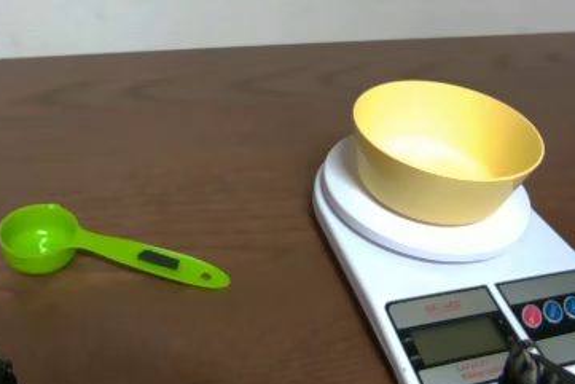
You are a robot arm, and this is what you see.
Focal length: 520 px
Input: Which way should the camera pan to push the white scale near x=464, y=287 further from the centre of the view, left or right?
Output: left
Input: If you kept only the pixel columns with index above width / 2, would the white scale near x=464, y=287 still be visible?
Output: yes
